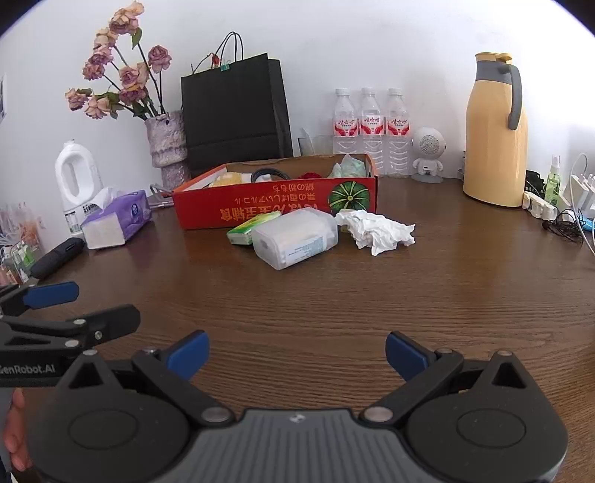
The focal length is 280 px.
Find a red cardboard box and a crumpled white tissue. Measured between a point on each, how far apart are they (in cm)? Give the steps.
Red cardboard box: at (275, 205), depth ≈ 39.8 cm
Crumpled white tissue: at (376, 230), depth ≈ 31.6 cm
Gap in the image plane ≈ 13.3 cm
Depth gap = 39.8 - 31.6 = 8.2 cm
Total distance = √(gap in the image plane² + depth gap²) = √(13.3² + 8.2²) = 15.6 cm
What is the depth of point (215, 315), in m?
0.249
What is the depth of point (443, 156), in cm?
60.3
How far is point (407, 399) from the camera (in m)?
0.061
